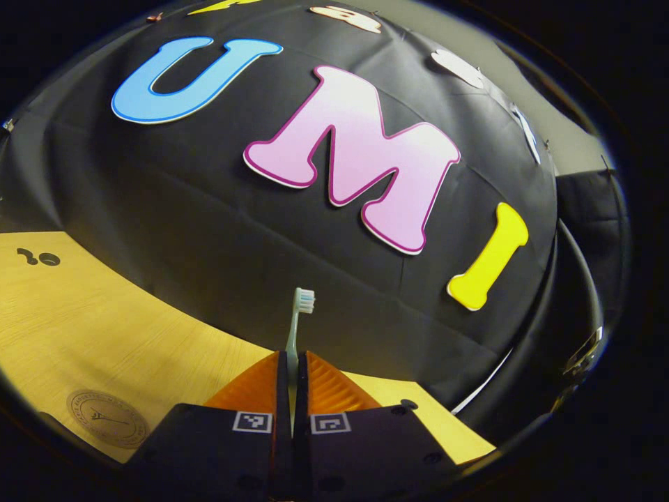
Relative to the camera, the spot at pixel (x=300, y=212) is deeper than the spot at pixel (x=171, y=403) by 19.1 centimetres.
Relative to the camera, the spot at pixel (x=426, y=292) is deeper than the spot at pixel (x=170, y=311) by 10.0 centimetres.
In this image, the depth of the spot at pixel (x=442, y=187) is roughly 39.5 centimetres.
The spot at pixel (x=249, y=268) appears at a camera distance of 35.1 centimetres.
